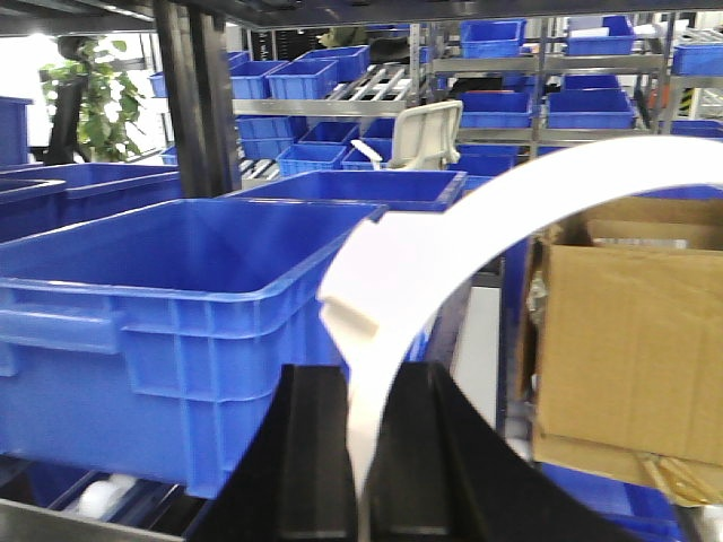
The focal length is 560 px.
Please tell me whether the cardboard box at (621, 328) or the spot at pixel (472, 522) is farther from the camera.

The cardboard box at (621, 328)

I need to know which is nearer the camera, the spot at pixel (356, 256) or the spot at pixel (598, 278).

The spot at pixel (356, 256)

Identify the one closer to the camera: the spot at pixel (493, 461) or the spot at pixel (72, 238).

The spot at pixel (493, 461)

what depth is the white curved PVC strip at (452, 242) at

Around 10.3 cm

